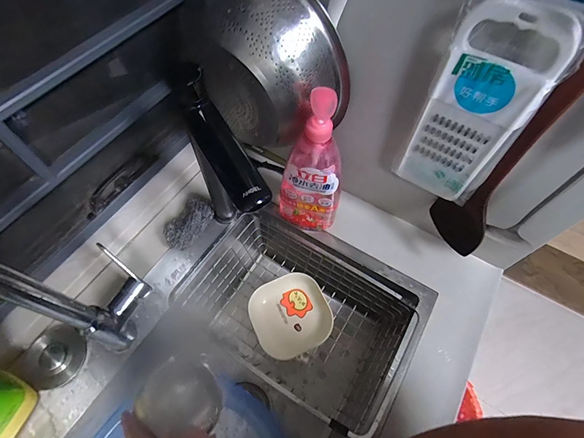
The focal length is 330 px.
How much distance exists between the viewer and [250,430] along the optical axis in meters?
0.598

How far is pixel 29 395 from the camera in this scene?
18.01 inches

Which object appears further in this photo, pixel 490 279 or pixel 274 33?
pixel 490 279

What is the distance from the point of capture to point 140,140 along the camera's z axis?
59.8 centimetres

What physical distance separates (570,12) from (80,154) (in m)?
0.586

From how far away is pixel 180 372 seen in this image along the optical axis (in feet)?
1.696

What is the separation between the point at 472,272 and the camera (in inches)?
22.85

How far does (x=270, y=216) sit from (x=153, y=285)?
23.7cm

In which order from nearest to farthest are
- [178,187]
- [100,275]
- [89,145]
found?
[89,145], [100,275], [178,187]

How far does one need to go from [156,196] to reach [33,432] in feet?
1.276

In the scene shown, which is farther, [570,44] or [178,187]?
[178,187]

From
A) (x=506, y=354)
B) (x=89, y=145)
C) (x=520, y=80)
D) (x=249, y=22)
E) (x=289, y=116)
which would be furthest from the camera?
(x=506, y=354)

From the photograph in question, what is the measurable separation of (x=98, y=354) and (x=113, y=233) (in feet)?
0.642

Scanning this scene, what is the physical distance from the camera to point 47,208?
20.04 inches

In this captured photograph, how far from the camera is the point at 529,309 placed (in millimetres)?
1407

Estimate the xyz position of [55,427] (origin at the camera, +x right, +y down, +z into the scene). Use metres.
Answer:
(-0.333, 0.294, 0.463)

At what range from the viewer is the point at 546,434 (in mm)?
273

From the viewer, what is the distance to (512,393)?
4.298ft

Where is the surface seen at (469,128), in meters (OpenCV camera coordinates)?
(0.204, -0.105, 0.379)

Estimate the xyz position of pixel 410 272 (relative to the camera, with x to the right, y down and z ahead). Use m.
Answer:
(0.211, 0.095, 0.584)

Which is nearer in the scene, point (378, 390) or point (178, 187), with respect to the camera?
point (378, 390)

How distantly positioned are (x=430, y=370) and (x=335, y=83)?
453 mm

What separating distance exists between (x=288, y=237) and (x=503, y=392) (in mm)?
1276
